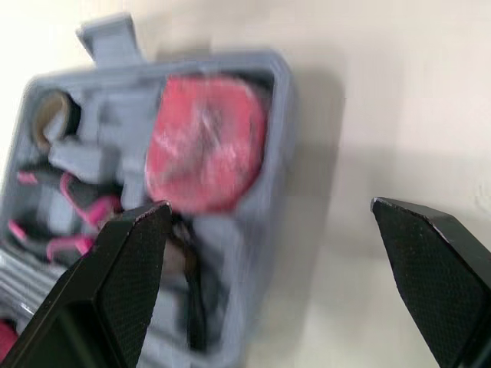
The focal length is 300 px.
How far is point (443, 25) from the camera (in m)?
0.100
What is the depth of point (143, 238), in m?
0.078
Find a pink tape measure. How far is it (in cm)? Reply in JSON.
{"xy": [204, 146], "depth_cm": 12.3}
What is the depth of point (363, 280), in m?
0.099
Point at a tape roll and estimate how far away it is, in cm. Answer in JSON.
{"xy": [52, 116], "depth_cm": 20.9}
